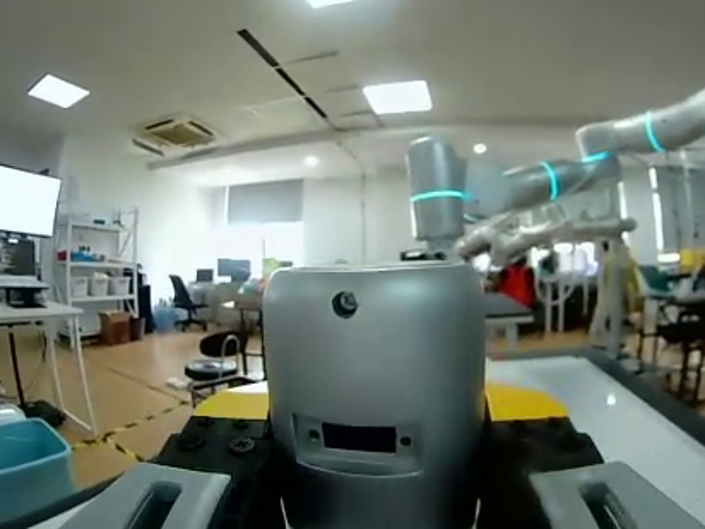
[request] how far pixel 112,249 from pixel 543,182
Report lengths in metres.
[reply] 5.287 metres
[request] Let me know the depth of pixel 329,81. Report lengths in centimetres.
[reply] 298.1 centimetres
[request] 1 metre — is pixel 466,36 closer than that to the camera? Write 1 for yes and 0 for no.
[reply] 0
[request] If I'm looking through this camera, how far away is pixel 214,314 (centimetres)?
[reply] 533.2 centimetres
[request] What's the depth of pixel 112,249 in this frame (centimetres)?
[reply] 433.9 centimetres
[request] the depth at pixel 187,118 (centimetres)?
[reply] 358.3 centimetres
